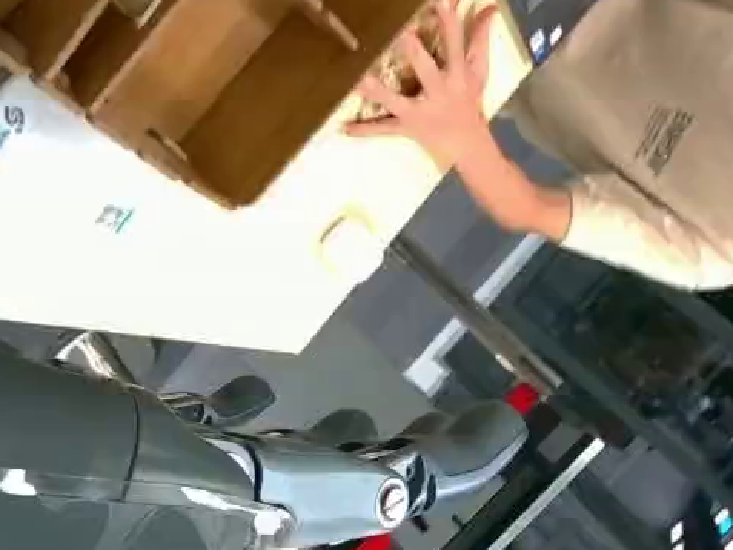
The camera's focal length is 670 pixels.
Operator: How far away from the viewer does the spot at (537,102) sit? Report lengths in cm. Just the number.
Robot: 100.5
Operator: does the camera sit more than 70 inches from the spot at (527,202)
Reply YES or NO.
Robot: NO.
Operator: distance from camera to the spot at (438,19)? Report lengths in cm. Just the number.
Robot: 54.1
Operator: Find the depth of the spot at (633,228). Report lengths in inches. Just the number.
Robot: 34.3
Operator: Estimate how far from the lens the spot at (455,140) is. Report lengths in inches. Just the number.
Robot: 25.5
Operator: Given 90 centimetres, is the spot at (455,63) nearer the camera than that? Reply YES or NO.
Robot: YES.
